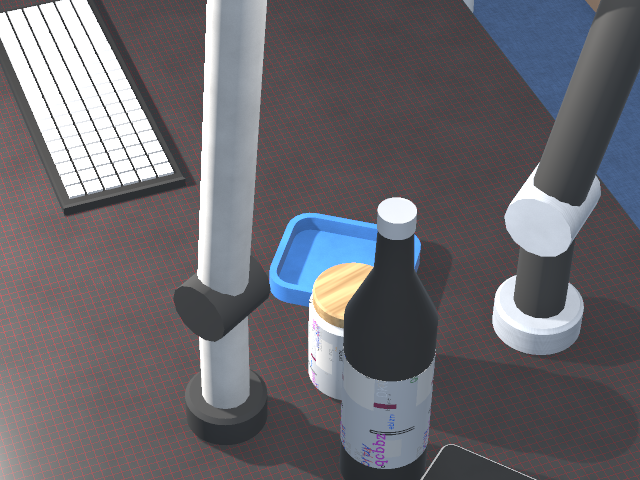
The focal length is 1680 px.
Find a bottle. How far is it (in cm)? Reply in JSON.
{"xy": [388, 359], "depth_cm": 133.2}
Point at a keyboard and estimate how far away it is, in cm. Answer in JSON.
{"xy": [83, 106], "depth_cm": 181.7}
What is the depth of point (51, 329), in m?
1.596
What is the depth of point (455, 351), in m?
1.581
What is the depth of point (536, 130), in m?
1.823
